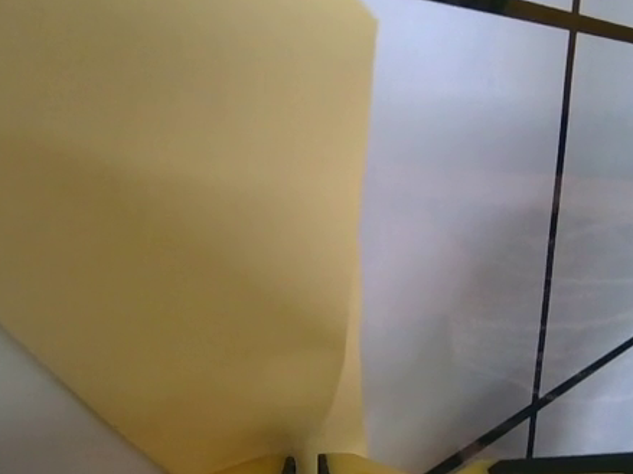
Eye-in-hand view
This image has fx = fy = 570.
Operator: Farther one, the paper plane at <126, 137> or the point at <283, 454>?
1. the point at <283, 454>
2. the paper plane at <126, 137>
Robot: 1
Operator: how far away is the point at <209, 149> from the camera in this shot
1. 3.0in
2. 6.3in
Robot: 1
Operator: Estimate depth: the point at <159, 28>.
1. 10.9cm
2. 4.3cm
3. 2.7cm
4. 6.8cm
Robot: 4
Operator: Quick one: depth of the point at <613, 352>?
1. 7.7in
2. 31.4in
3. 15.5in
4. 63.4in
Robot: 1
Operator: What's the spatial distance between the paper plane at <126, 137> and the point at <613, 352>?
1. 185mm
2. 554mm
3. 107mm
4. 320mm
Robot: 1
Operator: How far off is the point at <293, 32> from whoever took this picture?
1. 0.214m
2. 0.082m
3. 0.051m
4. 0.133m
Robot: 2
